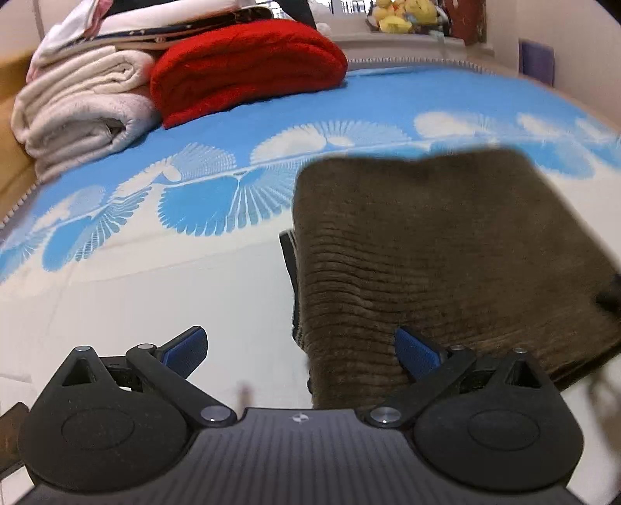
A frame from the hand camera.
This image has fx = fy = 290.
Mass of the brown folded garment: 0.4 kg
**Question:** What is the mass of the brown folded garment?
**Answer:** The brown folded garment has a mass of 0.4 kg.

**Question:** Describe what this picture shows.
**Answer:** A gripper with two dark jaws is in front of a folded brown ribbed garment on a white surface with a blue shell-like pattern, with a stack of folded cloth items, including a red one, behind it.

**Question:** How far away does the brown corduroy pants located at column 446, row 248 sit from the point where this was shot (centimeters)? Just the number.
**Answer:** 19.3

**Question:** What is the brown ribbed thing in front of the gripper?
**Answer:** It looks like a folded piece of corduroy clothing.

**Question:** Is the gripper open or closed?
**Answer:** The gripper is open.

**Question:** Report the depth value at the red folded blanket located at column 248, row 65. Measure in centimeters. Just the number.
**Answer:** 64.2

